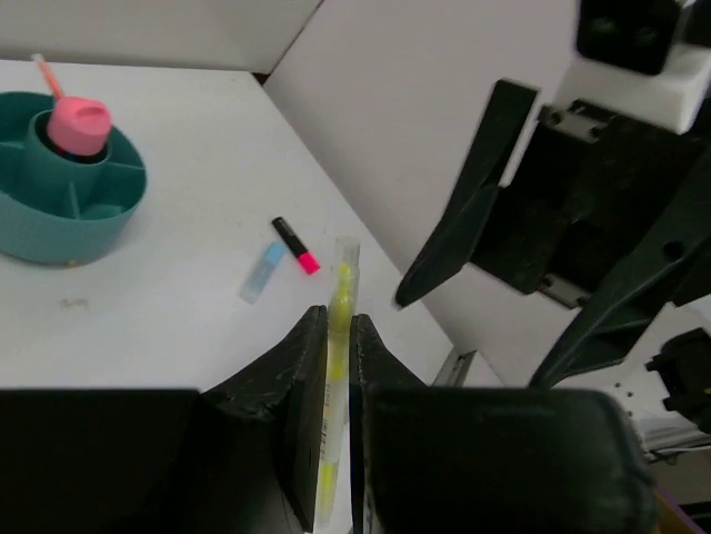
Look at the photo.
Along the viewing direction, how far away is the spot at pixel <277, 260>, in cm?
64.3cm from the camera.

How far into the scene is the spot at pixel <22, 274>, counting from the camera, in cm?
41.2cm from the camera.

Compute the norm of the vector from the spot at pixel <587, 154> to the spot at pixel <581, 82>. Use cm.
Roughly 3.6cm in a straight line.

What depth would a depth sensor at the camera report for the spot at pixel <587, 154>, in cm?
20.7cm or so.

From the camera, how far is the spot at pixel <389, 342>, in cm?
Approximately 74.8cm.

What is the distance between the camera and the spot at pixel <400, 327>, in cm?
The depth is 79.2cm.

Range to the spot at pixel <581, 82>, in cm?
The camera is 21.0cm from the spot at pixel <581, 82>.

